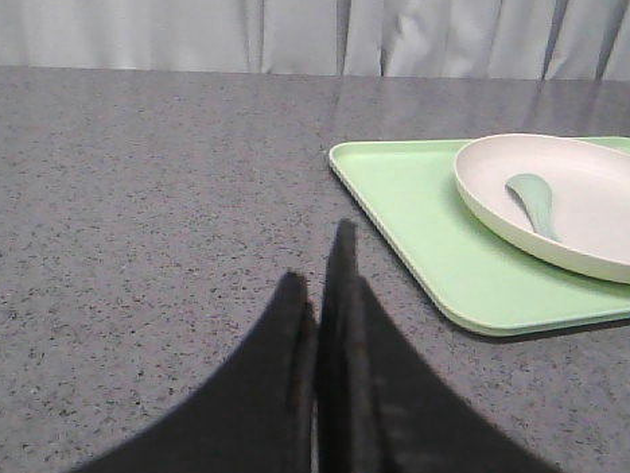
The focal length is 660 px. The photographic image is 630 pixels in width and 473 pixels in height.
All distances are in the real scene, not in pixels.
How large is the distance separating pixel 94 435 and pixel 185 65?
0.541 metres

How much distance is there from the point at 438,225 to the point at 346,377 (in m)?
0.432

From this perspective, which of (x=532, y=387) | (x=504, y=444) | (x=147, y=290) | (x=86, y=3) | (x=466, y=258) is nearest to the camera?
(x=504, y=444)

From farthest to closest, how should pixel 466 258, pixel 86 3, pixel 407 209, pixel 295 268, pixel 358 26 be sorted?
pixel 358 26
pixel 86 3
pixel 407 209
pixel 466 258
pixel 295 268

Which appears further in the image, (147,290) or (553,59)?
(553,59)

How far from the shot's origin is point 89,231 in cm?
45.4

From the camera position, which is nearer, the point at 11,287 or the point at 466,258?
the point at 11,287

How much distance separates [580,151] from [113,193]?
42.6 cm

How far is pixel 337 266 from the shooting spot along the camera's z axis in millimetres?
124

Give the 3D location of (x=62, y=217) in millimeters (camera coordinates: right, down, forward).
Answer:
(-175, -14, 465)

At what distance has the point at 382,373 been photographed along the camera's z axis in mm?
86

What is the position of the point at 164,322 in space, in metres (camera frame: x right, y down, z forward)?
(-0.085, 0.048, 0.383)

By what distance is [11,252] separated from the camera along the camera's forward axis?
0.424m

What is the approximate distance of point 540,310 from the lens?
17.01 inches

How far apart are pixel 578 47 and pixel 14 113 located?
0.740m

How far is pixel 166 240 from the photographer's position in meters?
0.455

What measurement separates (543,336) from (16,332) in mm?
304

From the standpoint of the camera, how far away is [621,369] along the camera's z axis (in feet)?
1.296

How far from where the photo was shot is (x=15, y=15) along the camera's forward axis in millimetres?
687

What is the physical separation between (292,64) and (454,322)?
0.483 meters

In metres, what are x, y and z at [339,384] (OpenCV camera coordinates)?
(0.004, 0.021, 0.095)

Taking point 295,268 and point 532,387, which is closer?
point 532,387

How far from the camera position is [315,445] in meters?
0.123
